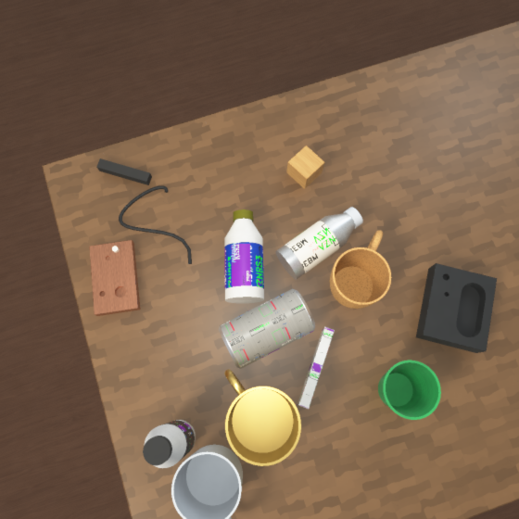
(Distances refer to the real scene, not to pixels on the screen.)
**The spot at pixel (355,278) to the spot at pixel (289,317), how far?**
138 millimetres

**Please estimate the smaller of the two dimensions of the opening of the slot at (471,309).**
35 millimetres

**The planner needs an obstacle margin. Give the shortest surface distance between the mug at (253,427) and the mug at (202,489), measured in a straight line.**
11 millimetres

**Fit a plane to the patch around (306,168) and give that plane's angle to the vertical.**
90 degrees

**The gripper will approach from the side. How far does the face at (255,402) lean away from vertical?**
90 degrees

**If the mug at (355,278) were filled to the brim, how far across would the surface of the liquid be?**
74 millimetres

